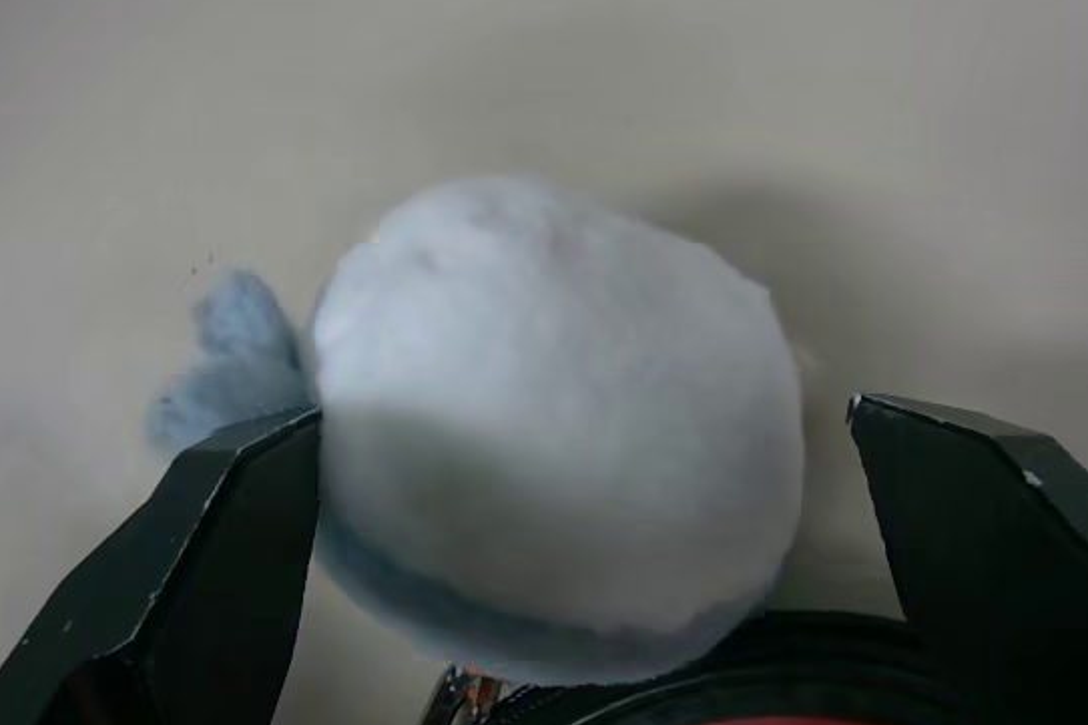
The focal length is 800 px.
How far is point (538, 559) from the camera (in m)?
0.09
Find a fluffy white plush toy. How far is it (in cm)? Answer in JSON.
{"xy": [555, 390], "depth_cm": 8.8}
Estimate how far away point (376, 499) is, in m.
0.09
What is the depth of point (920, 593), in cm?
8.6
